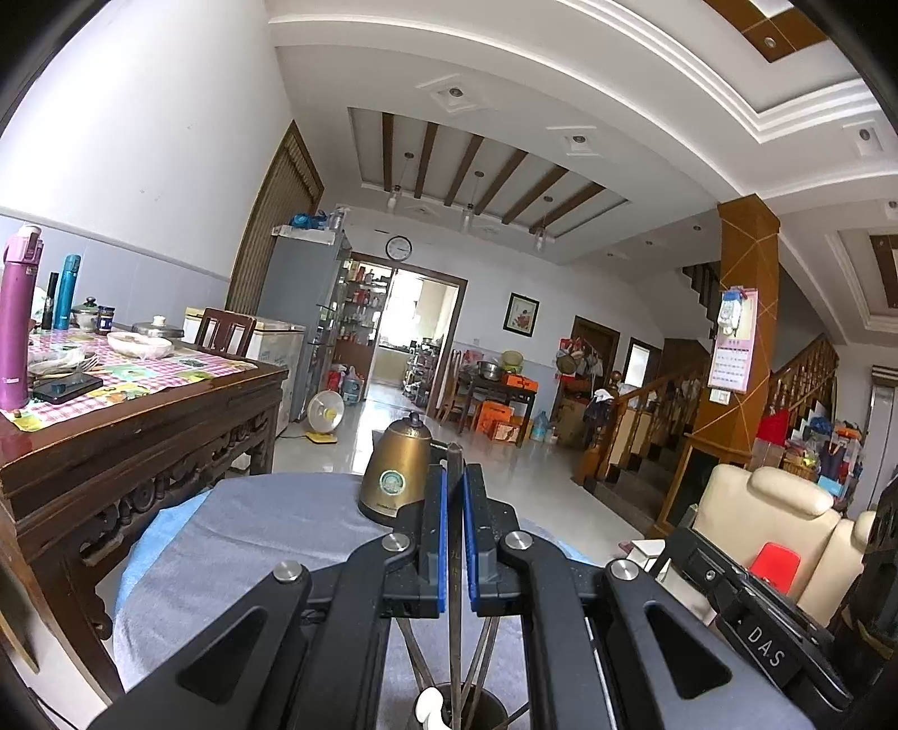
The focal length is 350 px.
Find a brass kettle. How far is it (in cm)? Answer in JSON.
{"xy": [394, 480], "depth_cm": 65.8}
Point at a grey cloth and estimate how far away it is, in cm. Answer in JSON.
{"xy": [253, 523], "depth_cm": 50.9}
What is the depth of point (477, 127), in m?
2.10
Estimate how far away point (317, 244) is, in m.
2.78
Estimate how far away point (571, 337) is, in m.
5.12
